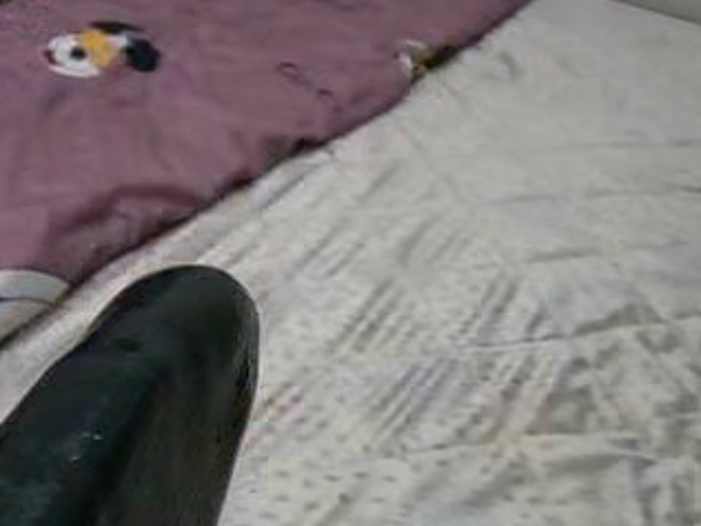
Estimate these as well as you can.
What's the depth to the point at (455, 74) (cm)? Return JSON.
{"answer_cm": 104.5}
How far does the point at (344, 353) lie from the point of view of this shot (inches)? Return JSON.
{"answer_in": 25.2}
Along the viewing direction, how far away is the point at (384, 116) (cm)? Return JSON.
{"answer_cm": 93.9}
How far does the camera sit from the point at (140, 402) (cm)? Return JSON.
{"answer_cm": 7.3}
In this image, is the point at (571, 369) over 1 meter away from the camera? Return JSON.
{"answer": false}
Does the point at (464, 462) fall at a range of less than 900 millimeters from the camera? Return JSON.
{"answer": true}
